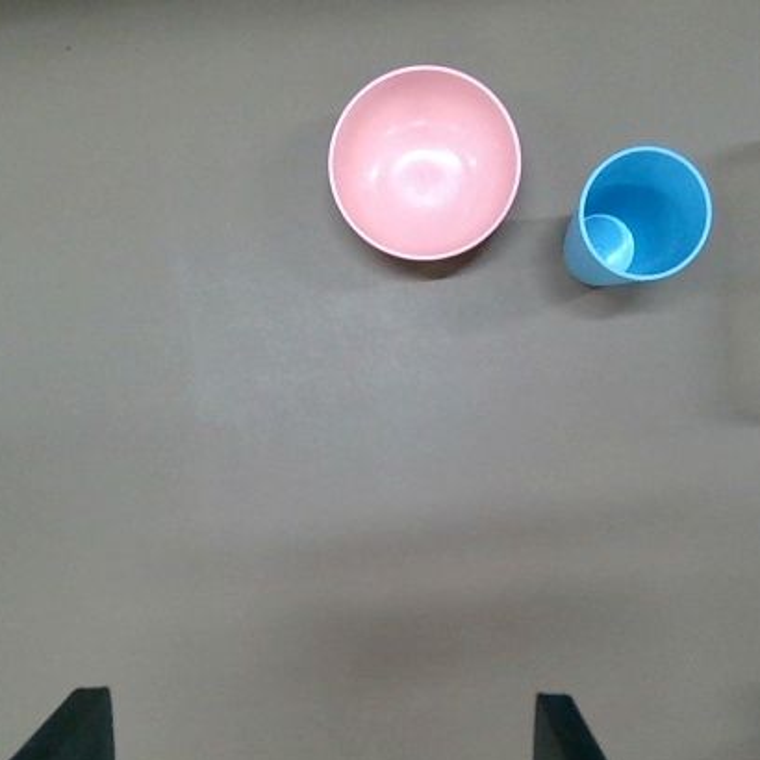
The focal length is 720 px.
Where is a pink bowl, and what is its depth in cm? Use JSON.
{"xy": [425, 164], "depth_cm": 54.7}
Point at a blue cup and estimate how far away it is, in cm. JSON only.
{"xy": [644, 217], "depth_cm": 52.6}
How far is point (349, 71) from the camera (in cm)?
55.4
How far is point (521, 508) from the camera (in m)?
0.567
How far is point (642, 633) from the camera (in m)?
0.569
